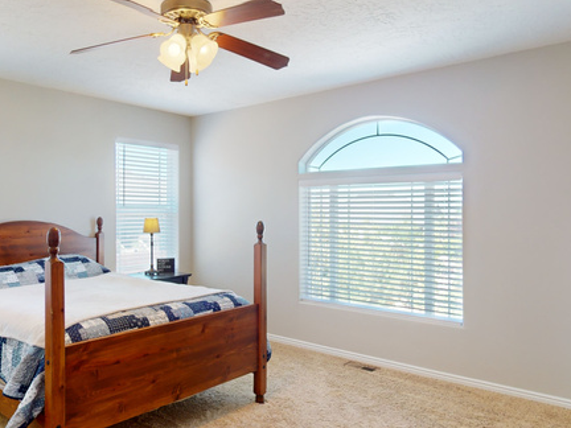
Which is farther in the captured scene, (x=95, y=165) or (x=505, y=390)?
(x=95, y=165)

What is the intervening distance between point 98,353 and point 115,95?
313cm

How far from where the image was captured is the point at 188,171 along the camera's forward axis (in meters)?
5.82

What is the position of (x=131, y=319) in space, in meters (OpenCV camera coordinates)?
(-0.88, 0.60, 2.67)

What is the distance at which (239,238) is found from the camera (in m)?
5.42

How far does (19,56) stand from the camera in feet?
11.5

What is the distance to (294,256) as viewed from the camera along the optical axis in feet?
16.5

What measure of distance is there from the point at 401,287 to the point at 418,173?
97 centimetres

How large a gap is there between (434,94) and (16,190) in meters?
3.60

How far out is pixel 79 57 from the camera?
11.9 feet

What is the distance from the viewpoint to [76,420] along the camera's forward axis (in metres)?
2.25

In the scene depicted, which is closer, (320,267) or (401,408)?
(401,408)

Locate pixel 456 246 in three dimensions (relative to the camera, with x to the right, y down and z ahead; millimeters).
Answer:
(1297, 282, 4146)

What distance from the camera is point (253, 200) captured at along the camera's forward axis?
5.31m

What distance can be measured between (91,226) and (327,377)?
2.68 m

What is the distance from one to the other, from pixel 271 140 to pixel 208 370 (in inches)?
110

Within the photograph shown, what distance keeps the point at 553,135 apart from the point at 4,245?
4.28 metres

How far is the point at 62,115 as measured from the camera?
4537mm

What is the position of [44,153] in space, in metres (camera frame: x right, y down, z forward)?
(-2.25, -0.55, 4.36)

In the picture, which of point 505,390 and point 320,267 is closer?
point 505,390

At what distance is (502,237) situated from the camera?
12.9 ft

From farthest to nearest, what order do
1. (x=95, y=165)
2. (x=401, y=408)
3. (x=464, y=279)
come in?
(x=95, y=165) > (x=464, y=279) > (x=401, y=408)

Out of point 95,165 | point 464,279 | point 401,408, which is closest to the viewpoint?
point 401,408
